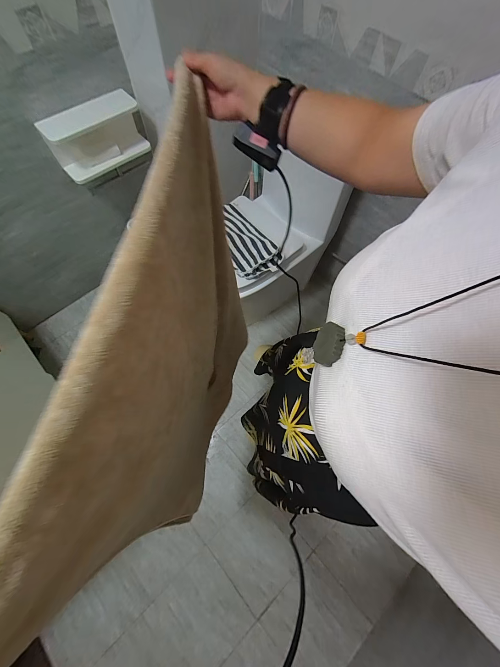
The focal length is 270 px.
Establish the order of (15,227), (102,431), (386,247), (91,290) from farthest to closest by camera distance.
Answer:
(91,290)
(15,227)
(102,431)
(386,247)

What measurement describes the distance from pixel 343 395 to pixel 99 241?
4.835 ft

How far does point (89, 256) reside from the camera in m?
1.335

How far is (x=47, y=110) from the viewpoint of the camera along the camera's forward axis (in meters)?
0.832

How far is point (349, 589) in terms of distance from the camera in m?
1.033

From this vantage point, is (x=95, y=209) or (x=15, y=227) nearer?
(x=15, y=227)

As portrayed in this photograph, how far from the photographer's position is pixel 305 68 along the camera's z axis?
93.7cm

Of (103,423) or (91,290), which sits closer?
(103,423)

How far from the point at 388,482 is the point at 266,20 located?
132.4cm

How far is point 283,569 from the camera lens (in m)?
1.058

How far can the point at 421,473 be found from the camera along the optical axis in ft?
0.483

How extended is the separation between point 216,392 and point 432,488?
2.256 feet

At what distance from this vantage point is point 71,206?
1.087 m

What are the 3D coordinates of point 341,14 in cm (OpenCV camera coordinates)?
(25.8, -90.5, 75.9)

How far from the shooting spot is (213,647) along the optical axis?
3.165 ft

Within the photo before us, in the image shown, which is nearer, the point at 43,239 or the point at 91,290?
the point at 43,239

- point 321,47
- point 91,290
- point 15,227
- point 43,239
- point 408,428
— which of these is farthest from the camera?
point 91,290

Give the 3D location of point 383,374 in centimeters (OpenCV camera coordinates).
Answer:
(9.4, 2.9, 18.9)

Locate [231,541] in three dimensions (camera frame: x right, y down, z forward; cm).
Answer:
(-7.6, 84.9, 108.9)

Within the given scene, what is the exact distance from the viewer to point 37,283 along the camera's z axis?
1237 millimetres

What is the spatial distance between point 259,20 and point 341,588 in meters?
2.043

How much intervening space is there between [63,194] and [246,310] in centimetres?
90.6

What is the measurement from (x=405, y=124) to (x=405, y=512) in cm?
37.0
